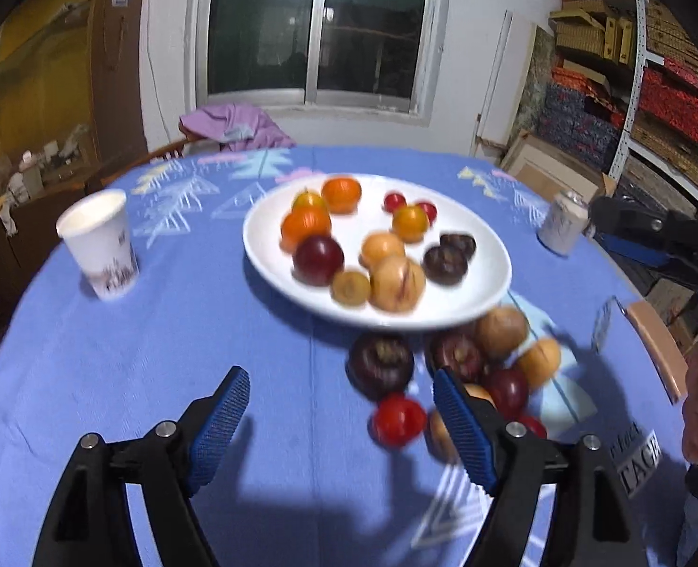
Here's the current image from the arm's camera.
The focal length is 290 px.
Compute the depth of the spot at pixel (203, 414) in camera coordinates.
a) 14.1 cm
b) 7.6 cm
-> b
Compute the depth of the spot at pixel (135, 98) in camera coordinates.
a) 42.1 cm
b) 21.6 cm
c) 82.3 cm
d) 160.7 cm
-> c
Compute the depth of the spot at pixel (409, 489) in camera coordinates.
a) 13.3 cm
b) 23.8 cm
-> a
Compute the depth of the spot at pixel (458, 183) in camera coordinates.
a) 49.3 cm
b) 76.1 cm
-> a
Compute the depth of the spot at pixel (465, 174) in camera coordinates.
a) 109.2 cm
b) 53.6 cm
-> b
Compute the depth of the spot at pixel (571, 380) in camera coordinates.
a) 19.5 cm
b) 9.3 cm
c) 40.7 cm
-> a
